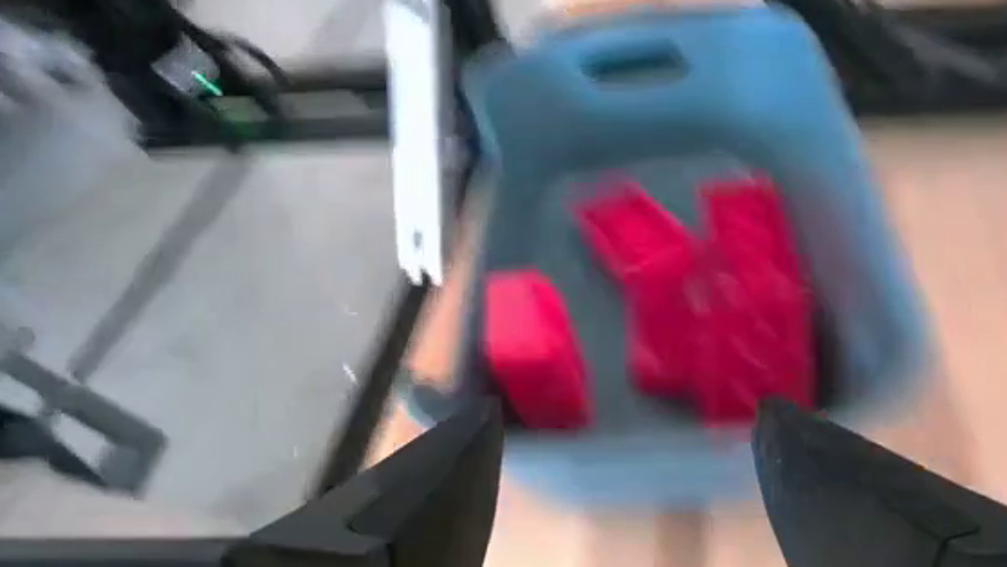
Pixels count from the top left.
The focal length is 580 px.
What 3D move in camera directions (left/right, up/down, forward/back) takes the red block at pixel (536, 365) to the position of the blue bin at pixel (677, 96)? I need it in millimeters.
Right 60mm; up 120mm; forward 99mm.
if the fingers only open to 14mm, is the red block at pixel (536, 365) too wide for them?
Yes.
